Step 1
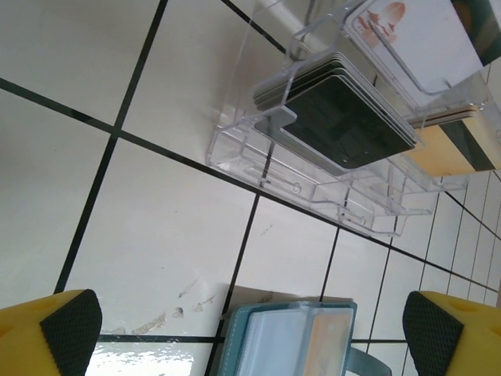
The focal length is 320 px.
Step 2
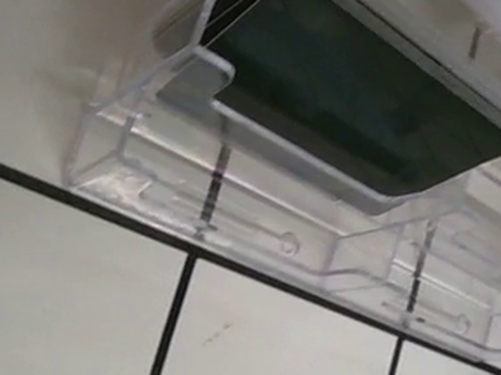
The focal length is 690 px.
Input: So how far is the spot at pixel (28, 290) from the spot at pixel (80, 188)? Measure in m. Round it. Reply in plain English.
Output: Approximately 0.03 m.
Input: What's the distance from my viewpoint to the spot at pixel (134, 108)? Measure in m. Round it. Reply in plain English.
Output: Somewhere near 0.19 m.
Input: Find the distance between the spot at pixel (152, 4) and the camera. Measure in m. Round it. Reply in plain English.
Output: It's roughly 0.21 m from the lens.
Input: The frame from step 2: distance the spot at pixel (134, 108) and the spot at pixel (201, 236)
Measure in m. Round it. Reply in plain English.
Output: Close to 0.05 m.
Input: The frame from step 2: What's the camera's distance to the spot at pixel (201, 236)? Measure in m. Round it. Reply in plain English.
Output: Roughly 0.21 m.
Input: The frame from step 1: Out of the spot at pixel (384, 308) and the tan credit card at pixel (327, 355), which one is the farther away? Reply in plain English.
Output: I'd go with the spot at pixel (384, 308).
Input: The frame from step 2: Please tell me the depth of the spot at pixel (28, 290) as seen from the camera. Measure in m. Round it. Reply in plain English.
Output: Depth: 0.18 m.
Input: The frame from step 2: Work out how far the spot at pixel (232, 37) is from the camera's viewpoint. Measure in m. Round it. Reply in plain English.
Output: 0.16 m.
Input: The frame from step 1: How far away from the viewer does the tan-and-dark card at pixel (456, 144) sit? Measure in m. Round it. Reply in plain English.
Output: It's roughly 0.21 m from the lens.
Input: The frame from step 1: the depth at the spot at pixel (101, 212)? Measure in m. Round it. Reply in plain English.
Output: That's 0.15 m.
